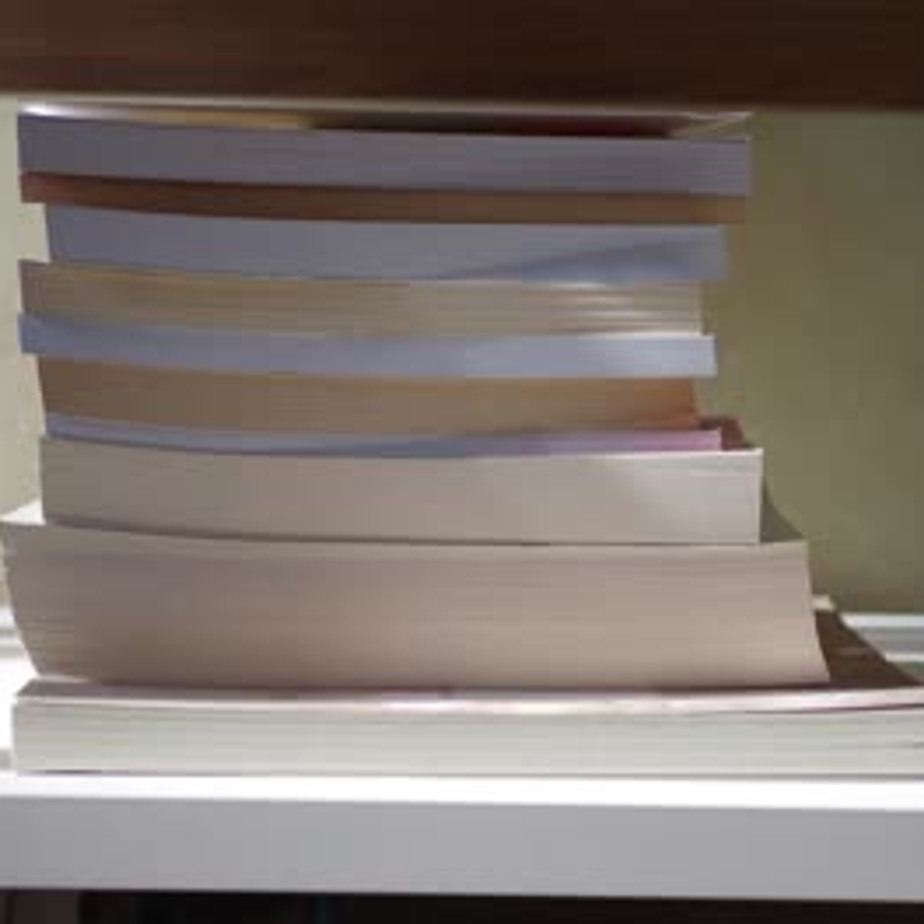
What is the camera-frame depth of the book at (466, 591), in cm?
58.5
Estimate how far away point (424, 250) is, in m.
0.584
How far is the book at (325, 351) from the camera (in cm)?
58.5
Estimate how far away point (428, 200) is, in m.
0.594
